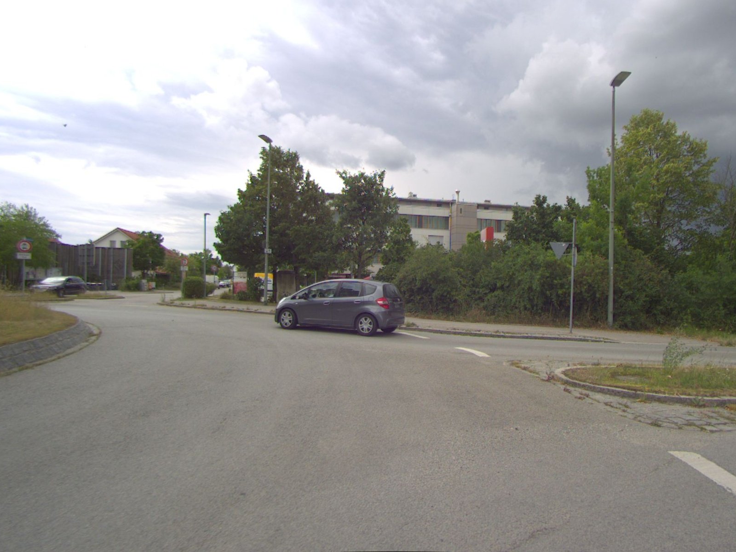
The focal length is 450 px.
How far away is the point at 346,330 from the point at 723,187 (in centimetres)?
1477

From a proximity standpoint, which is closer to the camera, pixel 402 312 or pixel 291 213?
pixel 402 312

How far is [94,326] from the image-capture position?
984 centimetres

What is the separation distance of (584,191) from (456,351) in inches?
445

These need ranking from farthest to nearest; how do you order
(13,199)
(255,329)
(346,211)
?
(13,199)
(346,211)
(255,329)

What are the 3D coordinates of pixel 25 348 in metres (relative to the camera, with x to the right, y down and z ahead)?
(-4.99, 1.02, 6.96)

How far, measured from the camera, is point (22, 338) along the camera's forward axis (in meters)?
7.02

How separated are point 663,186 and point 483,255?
898 cm

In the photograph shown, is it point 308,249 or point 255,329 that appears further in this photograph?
point 308,249

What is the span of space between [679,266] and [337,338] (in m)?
15.0

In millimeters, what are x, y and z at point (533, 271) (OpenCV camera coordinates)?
(5724, -168, 15344)

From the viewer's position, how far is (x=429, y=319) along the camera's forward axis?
1501cm

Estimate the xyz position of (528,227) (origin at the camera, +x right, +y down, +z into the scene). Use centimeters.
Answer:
(730, -209, 2013)

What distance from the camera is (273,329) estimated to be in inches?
435

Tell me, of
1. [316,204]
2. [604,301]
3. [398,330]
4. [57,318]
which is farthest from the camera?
[316,204]

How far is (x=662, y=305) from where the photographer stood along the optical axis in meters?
15.4

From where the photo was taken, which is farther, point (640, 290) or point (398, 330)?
point (640, 290)

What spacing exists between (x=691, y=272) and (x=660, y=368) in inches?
486

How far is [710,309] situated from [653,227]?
524cm

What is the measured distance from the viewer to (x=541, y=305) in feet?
53.5

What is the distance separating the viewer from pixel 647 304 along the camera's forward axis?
51.0 feet

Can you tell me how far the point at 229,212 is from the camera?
25634mm

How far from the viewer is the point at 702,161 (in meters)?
15.2
